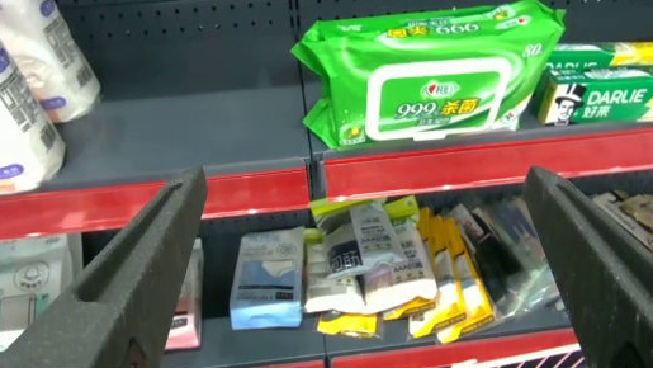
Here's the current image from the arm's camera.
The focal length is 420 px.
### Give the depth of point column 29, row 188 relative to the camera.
About 36.7 centimetres.

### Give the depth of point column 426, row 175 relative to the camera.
About 39.2 centimetres.

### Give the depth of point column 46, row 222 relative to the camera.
About 36.7 centimetres.

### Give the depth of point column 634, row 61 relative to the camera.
About 40.7 centimetres.

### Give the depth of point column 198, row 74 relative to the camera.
About 51.3 centimetres.

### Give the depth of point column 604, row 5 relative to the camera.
About 62.8 centimetres.

